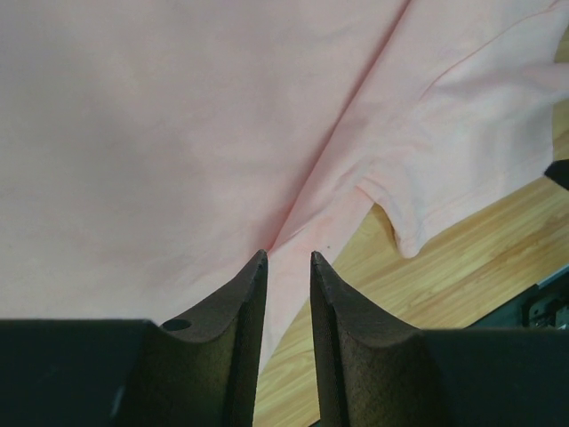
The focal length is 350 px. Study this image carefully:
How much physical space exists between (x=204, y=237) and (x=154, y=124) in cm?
7.6

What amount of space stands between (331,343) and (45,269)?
0.643ft

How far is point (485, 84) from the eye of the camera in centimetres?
26.6

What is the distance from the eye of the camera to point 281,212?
241 mm

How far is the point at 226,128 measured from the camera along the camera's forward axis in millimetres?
207

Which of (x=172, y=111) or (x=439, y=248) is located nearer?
(x=172, y=111)

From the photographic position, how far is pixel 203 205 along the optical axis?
8.61 inches

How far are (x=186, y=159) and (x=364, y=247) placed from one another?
15.4 centimetres

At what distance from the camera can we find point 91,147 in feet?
0.61

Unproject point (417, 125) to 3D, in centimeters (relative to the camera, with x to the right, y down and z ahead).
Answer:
(9.4, -6.7, 25.6)

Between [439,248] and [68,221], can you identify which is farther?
[439,248]

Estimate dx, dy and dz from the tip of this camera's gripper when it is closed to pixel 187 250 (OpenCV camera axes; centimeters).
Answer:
(-6.6, 0.2, 7.6)

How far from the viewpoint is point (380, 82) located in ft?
0.76

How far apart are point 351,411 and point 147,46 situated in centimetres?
19.0

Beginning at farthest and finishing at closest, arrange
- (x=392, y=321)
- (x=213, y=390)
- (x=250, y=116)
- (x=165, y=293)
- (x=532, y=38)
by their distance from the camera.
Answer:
(x=532, y=38), (x=165, y=293), (x=250, y=116), (x=392, y=321), (x=213, y=390)

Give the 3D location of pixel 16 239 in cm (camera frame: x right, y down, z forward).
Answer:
(-15.0, 1.3, 18.8)

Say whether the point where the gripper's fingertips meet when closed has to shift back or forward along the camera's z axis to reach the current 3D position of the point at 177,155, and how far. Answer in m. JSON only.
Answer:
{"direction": "forward", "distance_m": 0.053}

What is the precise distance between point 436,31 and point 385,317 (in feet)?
0.75

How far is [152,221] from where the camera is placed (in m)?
0.21

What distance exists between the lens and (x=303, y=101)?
0.719 feet

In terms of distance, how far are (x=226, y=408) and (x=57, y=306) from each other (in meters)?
0.19

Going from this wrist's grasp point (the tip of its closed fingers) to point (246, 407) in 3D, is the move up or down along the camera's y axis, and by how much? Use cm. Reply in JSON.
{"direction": "down", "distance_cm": 2.4}

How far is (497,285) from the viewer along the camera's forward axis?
0.36 metres

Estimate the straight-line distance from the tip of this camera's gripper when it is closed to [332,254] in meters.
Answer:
0.12

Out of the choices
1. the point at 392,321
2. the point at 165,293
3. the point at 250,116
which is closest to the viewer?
the point at 392,321

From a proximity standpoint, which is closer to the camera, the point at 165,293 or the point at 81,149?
the point at 81,149

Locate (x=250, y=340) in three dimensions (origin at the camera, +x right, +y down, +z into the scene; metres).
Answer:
(-0.010, 0.030, 0.085)
